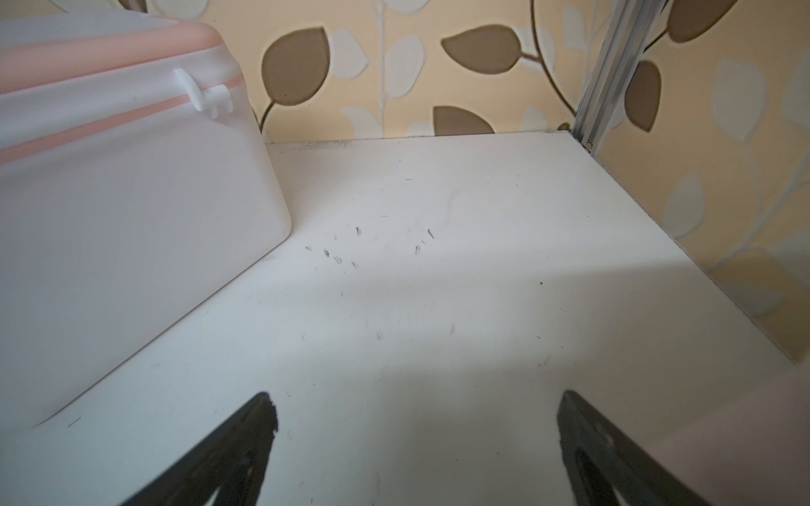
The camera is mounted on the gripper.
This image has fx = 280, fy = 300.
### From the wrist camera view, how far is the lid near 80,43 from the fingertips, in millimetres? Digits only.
219

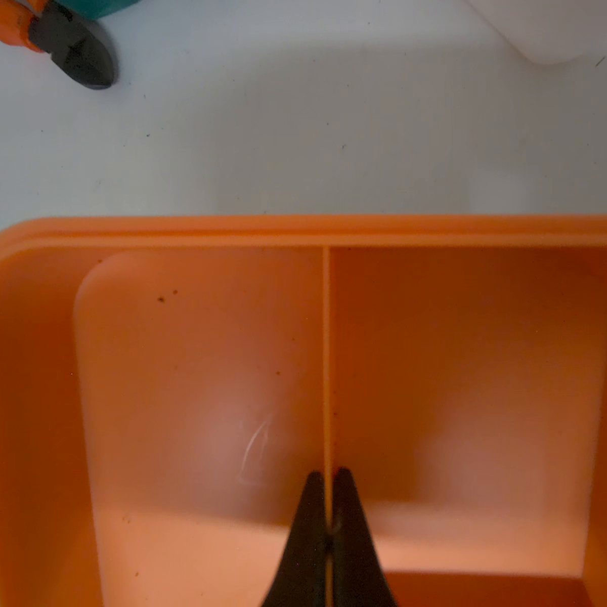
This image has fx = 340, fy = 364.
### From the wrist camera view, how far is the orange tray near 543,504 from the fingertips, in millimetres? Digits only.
79

